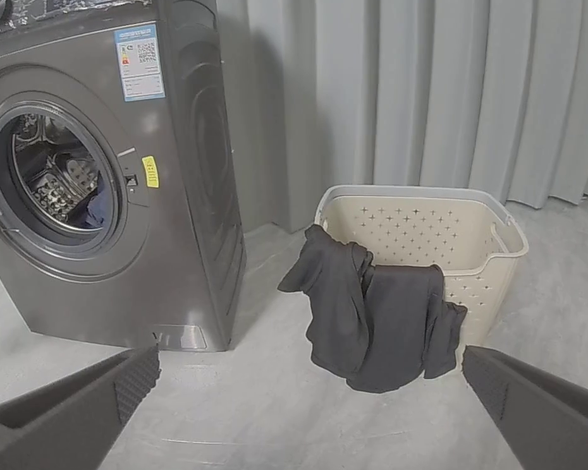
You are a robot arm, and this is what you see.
Operator: Which has the lower depth value, the point at 201,201 or the point at 287,78?
Robot: point at 201,201
Operator: Which has the lower depth value, the point at 310,458 or the point at 449,378?
Robot: point at 310,458
Operator: Which has the lower depth value, the point at 387,5 or the point at 488,127?
Robot: point at 387,5
